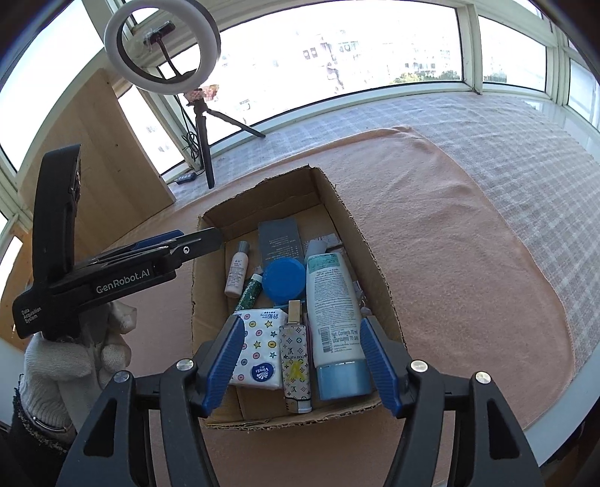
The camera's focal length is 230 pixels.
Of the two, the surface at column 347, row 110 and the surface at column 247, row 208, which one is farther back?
the surface at column 347, row 110
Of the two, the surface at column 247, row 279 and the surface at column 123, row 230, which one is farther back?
the surface at column 123, row 230
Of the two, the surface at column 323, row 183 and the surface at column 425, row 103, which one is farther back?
the surface at column 425, row 103
